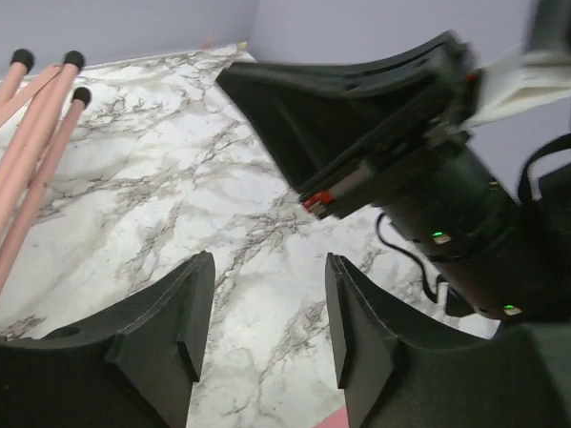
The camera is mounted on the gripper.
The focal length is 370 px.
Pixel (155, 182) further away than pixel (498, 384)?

Yes.

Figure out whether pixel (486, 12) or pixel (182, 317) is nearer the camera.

Pixel (182, 317).

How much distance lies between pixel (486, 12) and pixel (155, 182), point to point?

51.4 cm.

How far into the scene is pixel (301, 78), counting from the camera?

19.3 cm.

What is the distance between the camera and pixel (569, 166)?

17.6 cm.

